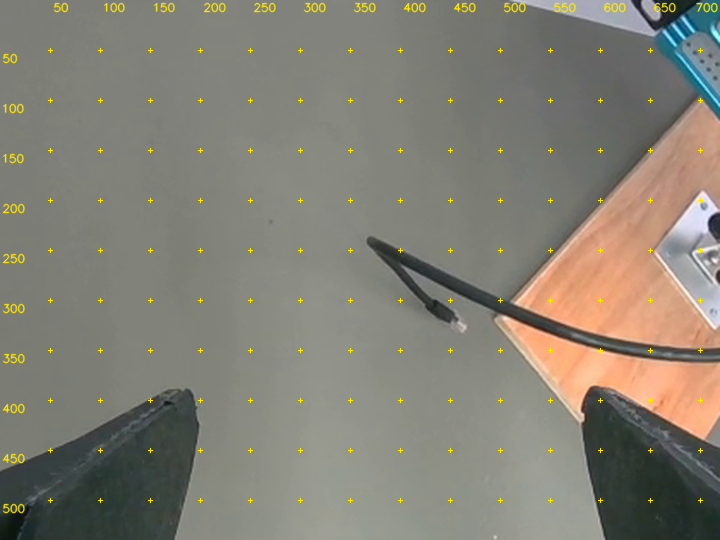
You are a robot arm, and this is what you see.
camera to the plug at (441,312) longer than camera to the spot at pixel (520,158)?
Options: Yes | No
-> No
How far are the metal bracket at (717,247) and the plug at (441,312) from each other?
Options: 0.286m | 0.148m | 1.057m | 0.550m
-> 0.286m
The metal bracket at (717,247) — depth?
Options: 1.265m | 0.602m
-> 0.602m
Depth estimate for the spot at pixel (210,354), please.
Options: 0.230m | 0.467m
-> 0.467m
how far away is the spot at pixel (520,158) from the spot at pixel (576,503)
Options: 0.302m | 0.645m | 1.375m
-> 0.302m
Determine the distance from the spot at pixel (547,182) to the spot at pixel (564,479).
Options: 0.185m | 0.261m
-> 0.261m
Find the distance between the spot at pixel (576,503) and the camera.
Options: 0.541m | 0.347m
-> 0.541m
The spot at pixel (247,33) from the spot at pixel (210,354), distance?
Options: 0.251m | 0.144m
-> 0.251m
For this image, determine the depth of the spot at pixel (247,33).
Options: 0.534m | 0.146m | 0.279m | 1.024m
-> 0.534m
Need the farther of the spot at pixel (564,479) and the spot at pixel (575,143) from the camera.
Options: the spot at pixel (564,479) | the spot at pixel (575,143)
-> the spot at pixel (575,143)
